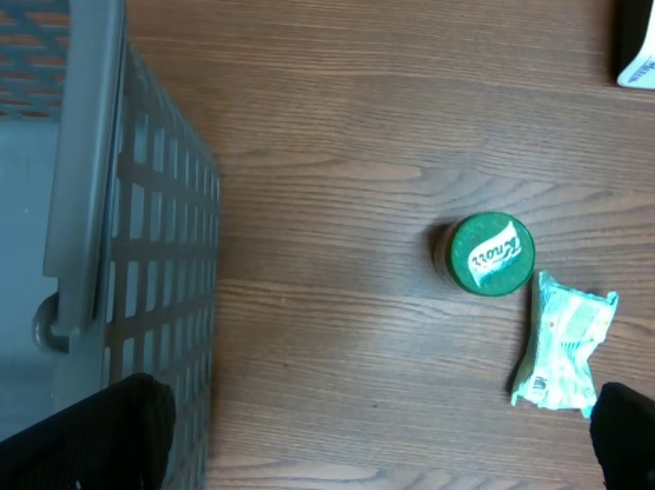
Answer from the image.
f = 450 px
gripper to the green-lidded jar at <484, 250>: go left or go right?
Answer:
Confirmed: right.
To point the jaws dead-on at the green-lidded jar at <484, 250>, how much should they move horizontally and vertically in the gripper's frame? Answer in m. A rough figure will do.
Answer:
You'd move 0.08 metres to the right and 0.08 metres down.
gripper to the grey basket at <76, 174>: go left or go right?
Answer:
Confirmed: left.
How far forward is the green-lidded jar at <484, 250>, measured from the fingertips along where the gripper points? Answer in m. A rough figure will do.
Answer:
That'd be 0.23 metres.
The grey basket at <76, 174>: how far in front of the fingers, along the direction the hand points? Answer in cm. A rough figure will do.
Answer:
About 7 centimetres, forward only.
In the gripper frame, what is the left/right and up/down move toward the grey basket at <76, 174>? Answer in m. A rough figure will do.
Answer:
To center the grey basket at <76, 174> on the tool axis, the gripper moves 0.10 metres to the left and 0.03 metres up.
